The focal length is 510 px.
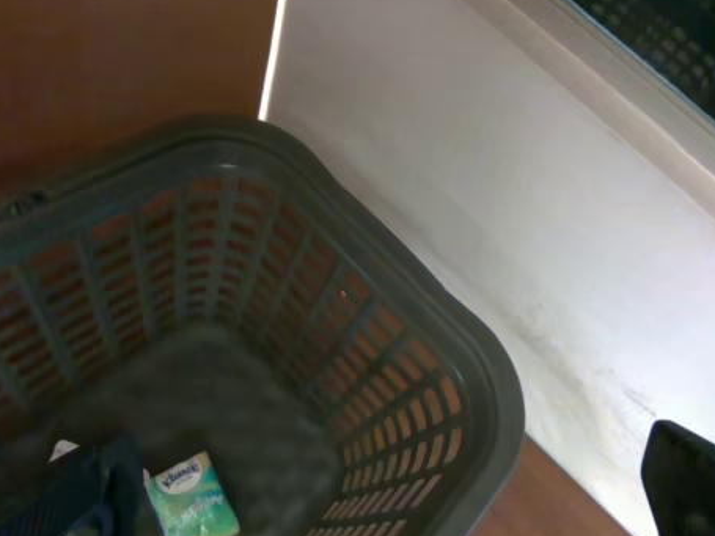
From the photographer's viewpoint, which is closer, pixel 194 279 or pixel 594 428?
pixel 194 279

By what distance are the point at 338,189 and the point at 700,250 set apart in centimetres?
27.7

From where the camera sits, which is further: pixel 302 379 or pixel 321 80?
pixel 321 80

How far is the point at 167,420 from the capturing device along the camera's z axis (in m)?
0.48

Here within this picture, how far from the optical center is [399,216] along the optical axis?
0.57m

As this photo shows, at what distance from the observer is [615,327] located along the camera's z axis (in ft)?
1.50

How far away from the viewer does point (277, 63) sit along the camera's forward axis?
1.891 feet

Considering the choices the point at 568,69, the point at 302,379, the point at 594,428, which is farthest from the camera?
the point at 594,428

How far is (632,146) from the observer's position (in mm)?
364

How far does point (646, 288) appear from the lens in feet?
1.36

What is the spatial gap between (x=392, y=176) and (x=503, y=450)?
0.34 m

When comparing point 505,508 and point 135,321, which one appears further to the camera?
point 505,508

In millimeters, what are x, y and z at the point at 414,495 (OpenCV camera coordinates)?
(36, 145, 322)

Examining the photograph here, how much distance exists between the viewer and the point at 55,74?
366 millimetres

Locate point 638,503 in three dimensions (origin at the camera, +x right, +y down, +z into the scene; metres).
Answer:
(0.325, 0.272, 0.559)

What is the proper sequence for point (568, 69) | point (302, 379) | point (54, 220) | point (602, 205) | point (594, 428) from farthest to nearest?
1. point (594, 428)
2. point (302, 379)
3. point (602, 205)
4. point (568, 69)
5. point (54, 220)

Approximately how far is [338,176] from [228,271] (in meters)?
0.20

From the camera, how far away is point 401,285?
342 millimetres

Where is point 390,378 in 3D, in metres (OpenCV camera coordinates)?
(0.026, 0.086, 0.397)

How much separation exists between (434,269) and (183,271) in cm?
27.4

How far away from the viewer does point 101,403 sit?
472 millimetres

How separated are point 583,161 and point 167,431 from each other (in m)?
0.43

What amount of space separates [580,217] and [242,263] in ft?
0.96
